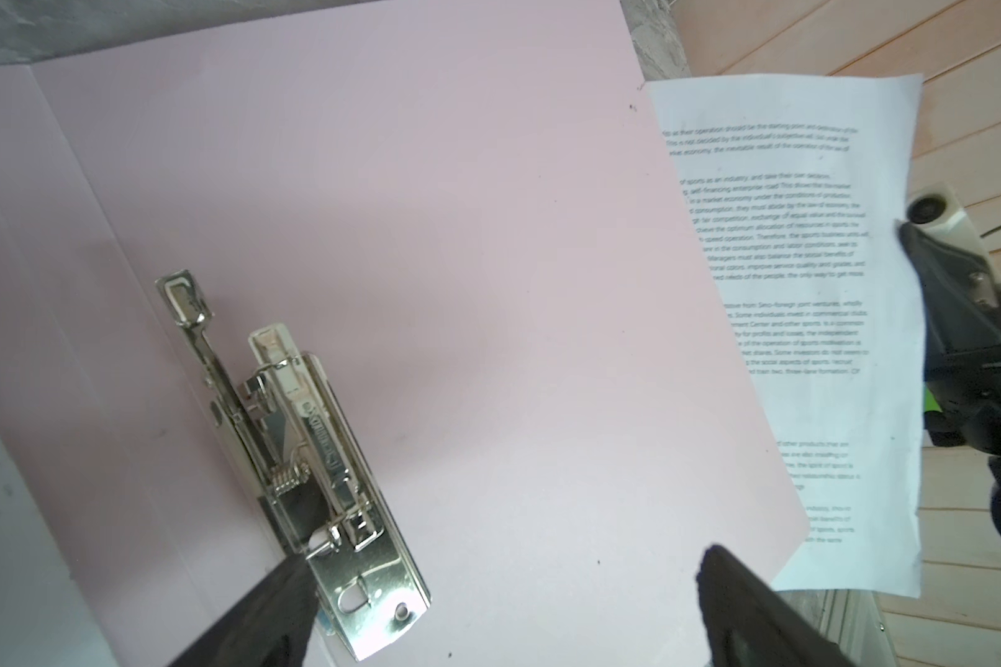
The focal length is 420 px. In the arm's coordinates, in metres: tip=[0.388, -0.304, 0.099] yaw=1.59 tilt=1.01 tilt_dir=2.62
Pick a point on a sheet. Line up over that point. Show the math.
Sheet: at (788, 149)
Spot straight below the gripper: (373, 549)
Gap right in the image ~ 0.195 m
Gap up in the image ~ 0.198 m
Image right, in the arm's axes = (cos(yaw), sin(yaw)) = (cos(1.59), sin(1.59)) = (-0.019, 1.000)
Image up, in the arm's axes = (-sin(yaw), cos(yaw)) = (-1.000, -0.019)
Move = gap right * image right + gap up * image up = 0.195 * (-0.019, 1.000) + 0.198 * (-1.000, -0.019) = (-0.202, 0.191) m
Target = tip + move = (0.388, -0.304) + (-0.202, 0.191) = (0.186, -0.113) m
Length of the move = sqrt((-0.202)**2 + 0.191**2) = 0.278 m
Lined up already (within 0.02 m)? 0.278 >= 0.02, so no
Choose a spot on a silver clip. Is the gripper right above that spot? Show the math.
Silver clip: at (283, 426)
Spot straight below the gripper: (373, 549)
Gap right in the image ~ -0.033 m
Gap up in the image ~ 0.037 m
Image right, in the arm's axes = (cos(yaw), sin(yaw)) = (cos(1.59), sin(1.59)) = (-0.019, 1.000)
Image up, in the arm's axes = (-sin(yaw), cos(yaw)) = (-1.000, -0.019)
Move = gap right * image right + gap up * image up = -0.033 * (-0.019, 1.000) + 0.037 * (-1.000, -0.019) = (-0.036, -0.034) m
Target = tip + move = (0.388, -0.304) + (-0.036, -0.034) = (0.352, -0.338) m
Length of the move = sqrt((-0.036)**2 + (-0.034)**2) = 0.050 m
Lined up (within 0.02 m)? 0.050 >= 0.02, so no
